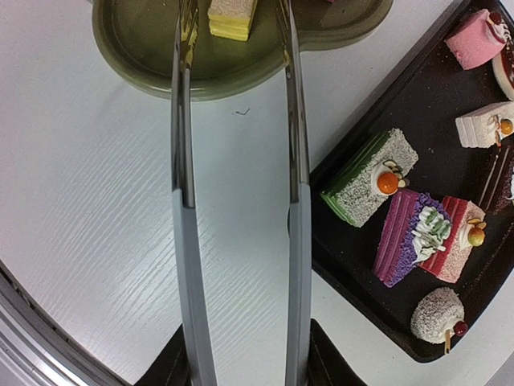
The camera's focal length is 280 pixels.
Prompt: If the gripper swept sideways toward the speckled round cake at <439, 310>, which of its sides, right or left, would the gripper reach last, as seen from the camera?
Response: Right

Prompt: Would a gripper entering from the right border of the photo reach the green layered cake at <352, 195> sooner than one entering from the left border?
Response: Yes

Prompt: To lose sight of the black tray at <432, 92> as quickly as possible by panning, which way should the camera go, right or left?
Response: Left

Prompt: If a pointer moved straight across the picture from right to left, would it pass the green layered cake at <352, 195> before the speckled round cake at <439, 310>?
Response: No

